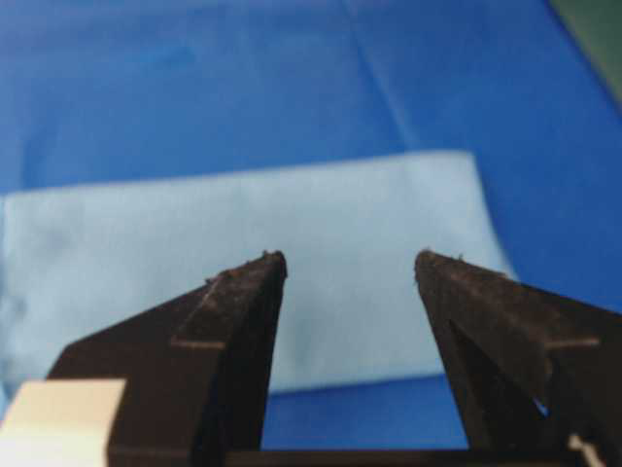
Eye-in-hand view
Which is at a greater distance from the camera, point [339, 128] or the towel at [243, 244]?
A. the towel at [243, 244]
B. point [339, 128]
B
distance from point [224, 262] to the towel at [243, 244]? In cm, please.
1.8 cm.
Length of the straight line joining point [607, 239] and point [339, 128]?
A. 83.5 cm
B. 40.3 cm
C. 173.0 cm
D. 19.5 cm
D
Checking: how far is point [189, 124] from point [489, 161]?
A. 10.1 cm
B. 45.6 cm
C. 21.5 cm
C
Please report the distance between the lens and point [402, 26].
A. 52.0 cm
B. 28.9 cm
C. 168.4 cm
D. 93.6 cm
A
